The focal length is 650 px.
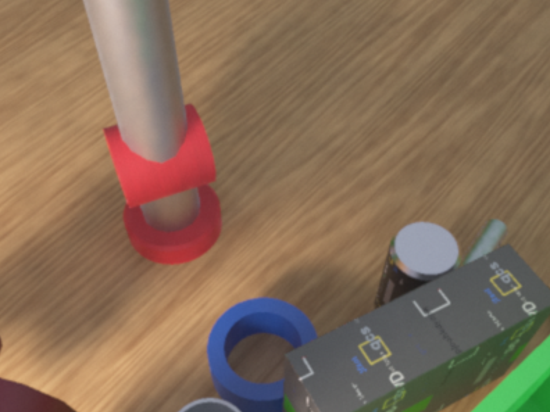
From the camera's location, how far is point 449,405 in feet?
2.064

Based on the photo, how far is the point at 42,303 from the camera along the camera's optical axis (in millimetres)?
700

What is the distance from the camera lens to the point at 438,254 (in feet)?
1.949

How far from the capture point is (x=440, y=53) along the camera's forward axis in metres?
0.950

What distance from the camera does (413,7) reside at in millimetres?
1015

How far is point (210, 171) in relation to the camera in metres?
0.647

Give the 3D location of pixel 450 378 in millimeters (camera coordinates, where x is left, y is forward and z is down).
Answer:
(-148, 541, 146)

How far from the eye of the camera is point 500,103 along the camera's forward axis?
0.888 metres

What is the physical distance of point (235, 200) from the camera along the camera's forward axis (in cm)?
78.7

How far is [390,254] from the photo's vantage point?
0.599 meters

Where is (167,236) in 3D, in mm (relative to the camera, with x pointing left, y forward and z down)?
(119, 712, 34)
